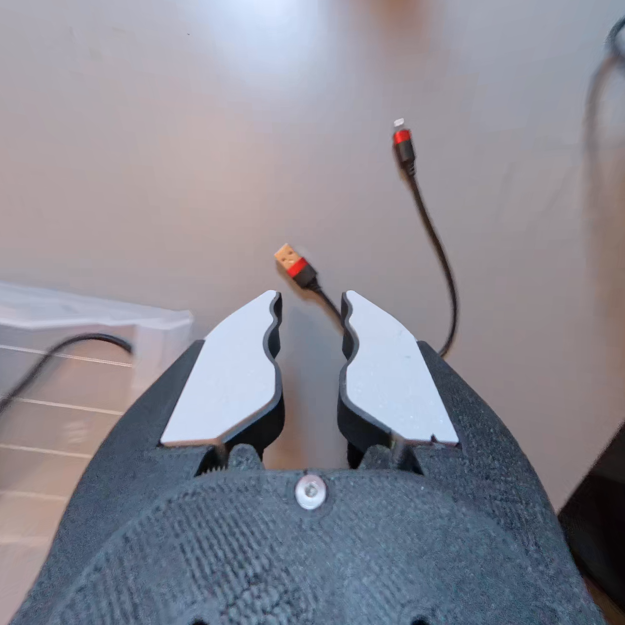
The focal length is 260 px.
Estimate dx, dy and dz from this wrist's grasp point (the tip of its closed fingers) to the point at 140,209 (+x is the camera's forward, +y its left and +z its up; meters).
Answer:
(0.021, 0.108, 0.056)

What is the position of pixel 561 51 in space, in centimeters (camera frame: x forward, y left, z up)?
(16.1, -15.3, 16.0)

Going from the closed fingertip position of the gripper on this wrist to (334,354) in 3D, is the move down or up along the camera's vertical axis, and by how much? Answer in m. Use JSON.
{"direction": "down", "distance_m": 0.038}

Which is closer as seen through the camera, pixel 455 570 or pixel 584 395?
pixel 455 570

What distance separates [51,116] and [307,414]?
0.245 meters

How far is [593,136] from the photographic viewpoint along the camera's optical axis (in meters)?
0.169

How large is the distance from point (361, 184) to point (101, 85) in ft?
0.542

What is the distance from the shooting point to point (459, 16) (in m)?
0.157

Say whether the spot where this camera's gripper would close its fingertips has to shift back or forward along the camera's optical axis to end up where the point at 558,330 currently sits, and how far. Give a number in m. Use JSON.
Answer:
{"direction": "forward", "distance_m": 0.042}

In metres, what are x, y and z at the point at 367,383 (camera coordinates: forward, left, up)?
(0.077, -0.016, -0.021)

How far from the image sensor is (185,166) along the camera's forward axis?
6.42 inches

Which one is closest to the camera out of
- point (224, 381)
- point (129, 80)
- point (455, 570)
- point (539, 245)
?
point (455, 570)

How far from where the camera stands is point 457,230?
17.4cm

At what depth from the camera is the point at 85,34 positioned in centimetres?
15.2

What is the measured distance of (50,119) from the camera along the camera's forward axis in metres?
0.156

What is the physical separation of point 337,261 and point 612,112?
7.81 inches

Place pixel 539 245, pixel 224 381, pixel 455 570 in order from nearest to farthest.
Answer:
1. pixel 455 570
2. pixel 224 381
3. pixel 539 245

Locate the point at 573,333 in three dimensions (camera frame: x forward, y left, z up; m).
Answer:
(0.187, -0.186, -0.015)

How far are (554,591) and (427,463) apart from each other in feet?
0.077

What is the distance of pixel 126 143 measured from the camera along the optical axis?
16.0cm

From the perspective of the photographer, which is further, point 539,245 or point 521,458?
point 539,245

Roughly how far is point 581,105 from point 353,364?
0.231 meters

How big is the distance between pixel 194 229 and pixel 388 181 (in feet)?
0.421

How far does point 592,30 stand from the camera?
0.160 meters

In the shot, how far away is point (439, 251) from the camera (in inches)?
6.89

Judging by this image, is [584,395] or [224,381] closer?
[224,381]

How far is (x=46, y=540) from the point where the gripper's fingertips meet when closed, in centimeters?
25.9
